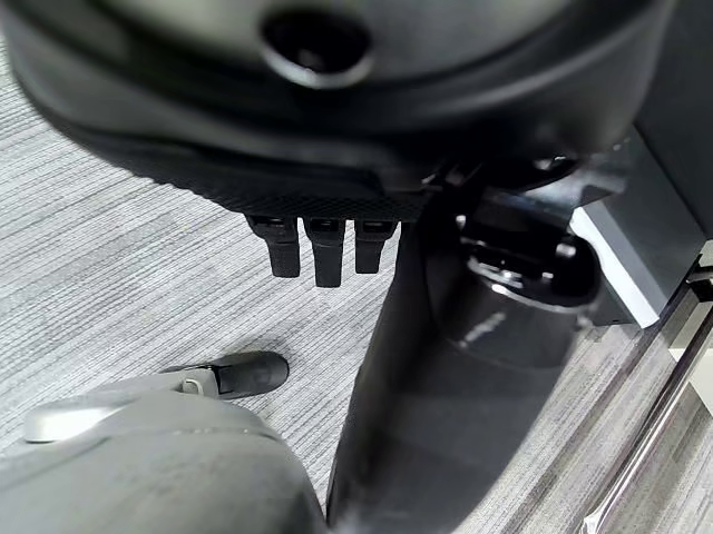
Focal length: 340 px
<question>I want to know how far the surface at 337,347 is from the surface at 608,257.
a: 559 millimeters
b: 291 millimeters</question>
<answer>a</answer>
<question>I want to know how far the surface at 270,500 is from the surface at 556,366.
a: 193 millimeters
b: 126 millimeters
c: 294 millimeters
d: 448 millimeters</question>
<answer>b</answer>
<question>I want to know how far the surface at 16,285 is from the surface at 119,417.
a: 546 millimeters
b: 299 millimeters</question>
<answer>a</answer>
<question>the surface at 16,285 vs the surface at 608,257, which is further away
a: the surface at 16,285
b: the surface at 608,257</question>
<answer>b</answer>
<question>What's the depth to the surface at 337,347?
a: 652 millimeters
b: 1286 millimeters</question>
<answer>a</answer>
